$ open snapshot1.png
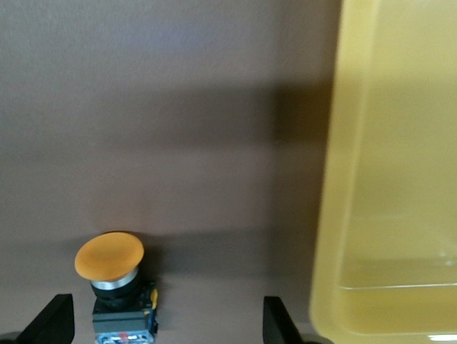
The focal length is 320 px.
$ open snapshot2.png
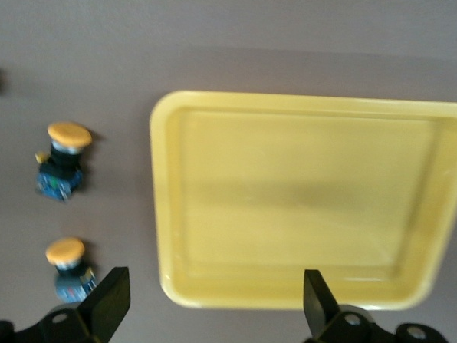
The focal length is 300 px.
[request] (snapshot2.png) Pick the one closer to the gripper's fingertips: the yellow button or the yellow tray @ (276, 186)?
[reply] The yellow tray.
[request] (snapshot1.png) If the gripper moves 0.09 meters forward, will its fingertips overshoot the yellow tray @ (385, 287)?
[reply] Yes.
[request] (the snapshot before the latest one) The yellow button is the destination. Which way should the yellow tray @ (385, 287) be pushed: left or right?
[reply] Left.
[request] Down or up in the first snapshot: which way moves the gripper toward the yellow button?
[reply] Up.
